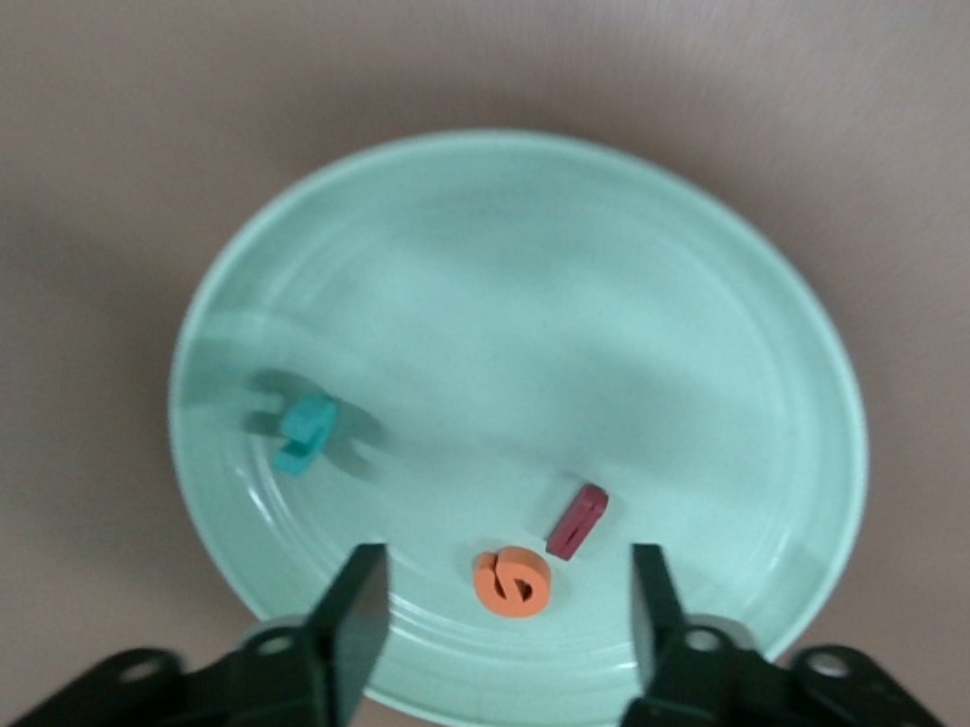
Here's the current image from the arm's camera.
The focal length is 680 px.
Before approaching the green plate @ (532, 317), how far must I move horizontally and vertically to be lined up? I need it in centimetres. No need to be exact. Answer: The offset is 0 cm to the right and 6 cm up.
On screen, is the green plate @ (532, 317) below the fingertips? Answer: No.
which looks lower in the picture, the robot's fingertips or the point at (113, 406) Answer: The robot's fingertips are lower in the picture.
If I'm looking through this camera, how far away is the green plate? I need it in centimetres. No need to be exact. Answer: It's 20 cm away.
